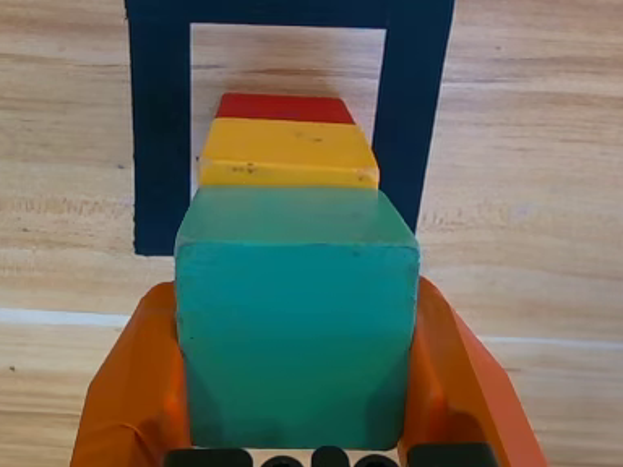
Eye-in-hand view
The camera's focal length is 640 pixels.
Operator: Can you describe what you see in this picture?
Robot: Orange gripper fingers are on either side of a teal block, with a yellow and a red block beyond it and a dark rectangular outline on a light wooden surface.
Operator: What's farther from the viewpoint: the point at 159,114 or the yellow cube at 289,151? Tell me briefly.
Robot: the point at 159,114
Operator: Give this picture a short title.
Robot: Gripper Above Coloured Blocks
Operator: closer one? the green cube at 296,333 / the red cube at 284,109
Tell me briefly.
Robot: That's the green cube.
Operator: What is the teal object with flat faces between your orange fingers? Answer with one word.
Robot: Block
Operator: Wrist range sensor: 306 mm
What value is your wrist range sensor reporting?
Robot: My wrist range sensor reads 306 mm.
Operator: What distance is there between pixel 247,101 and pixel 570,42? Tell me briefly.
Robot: It comes to 10 cm.
